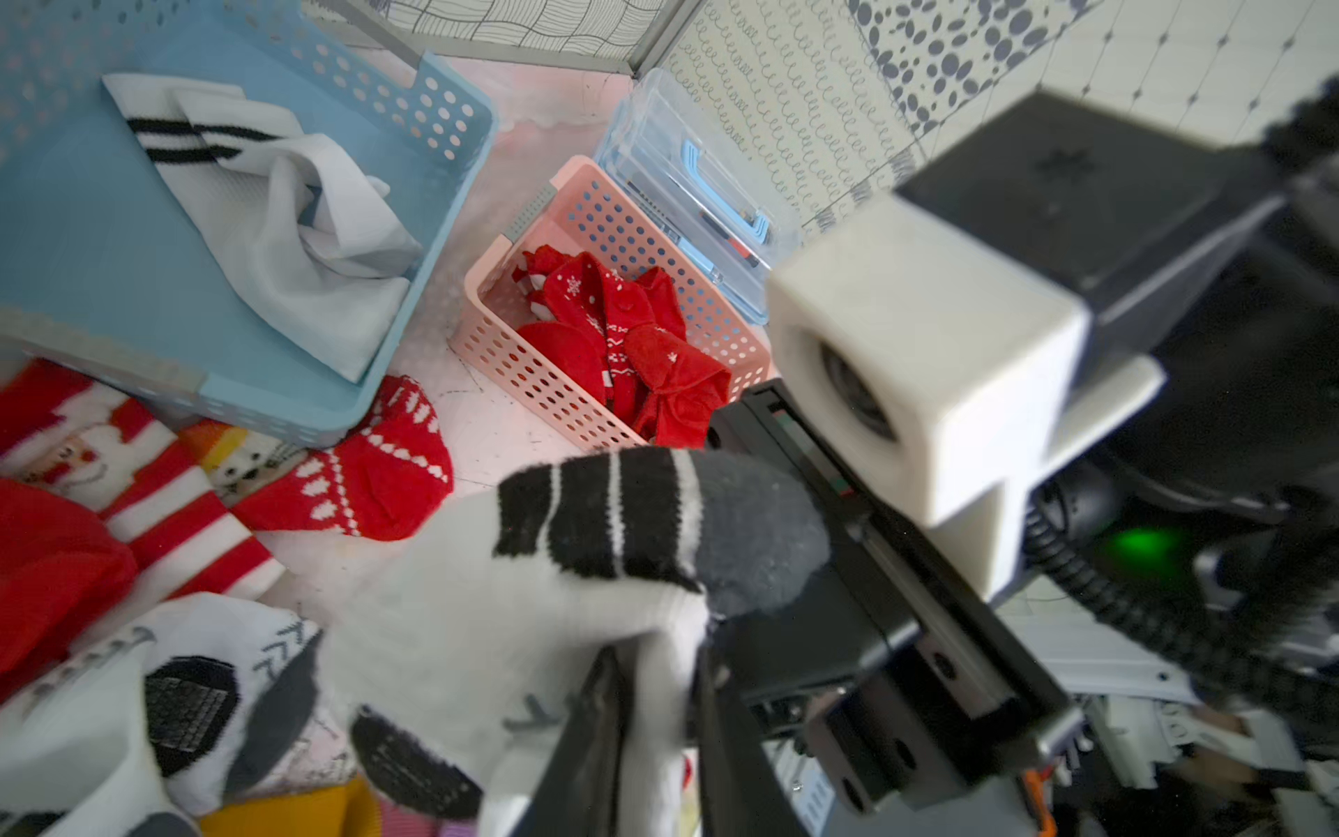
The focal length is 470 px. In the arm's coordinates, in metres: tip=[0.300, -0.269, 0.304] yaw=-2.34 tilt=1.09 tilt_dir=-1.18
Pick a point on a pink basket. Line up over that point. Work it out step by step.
Pink basket: pixel (537, 391)
Spot straight below the gripper: (386, 669)
Error right in the picture ≈ 0.059 m
Error up in the picture ≈ 0.189 m
Picture right, in the arm's axes = (cos(yaw), sin(yaw)) = (cos(-2.34), sin(-2.34)) = (-0.696, -0.718)
Picture up, in the arm's axes = (-sin(yaw), cos(yaw)) = (0.718, -0.696)
Move = error right × picture right + error up × picture up = 0.059 × (-0.696, -0.718) + 0.189 × (0.718, -0.696) = (0.095, -0.174) m
Target = tip + move = (0.300, -0.269) + (0.095, -0.174) = (0.395, -0.443) m
Distance to move = √(0.095² + (-0.174)²) = 0.198 m
Lined up already (within 0.02 m)? 0.198 ≥ 0.02, so no
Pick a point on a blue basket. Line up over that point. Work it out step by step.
Blue basket: pixel (450, 123)
Spot straight below the gripper: (386, 669)
Error right in the picture ≈ -0.055 m (as if seen from straight overhead; perspective puts the point's pixel right of the landing spot)
Error up in the picture ≈ 0.384 m
Picture right, in the arm's axes = (cos(yaw), sin(yaw)) = (cos(-2.34), sin(-2.34)) = (-0.696, -0.718)
Picture up, in the arm's axes = (-sin(yaw), cos(yaw)) = (0.718, -0.696)
Move = error right × picture right + error up × picture up = -0.055 × (-0.696, -0.718) + 0.384 × (0.718, -0.696) = (0.314, -0.228) m
Target = tip + move = (0.300, -0.269) + (0.314, -0.228) = (0.614, -0.497) m
Distance to move = √(0.314² + (-0.228)²) = 0.388 m
Lined up already (within 0.02 m)? 0.388 ≥ 0.02, so no
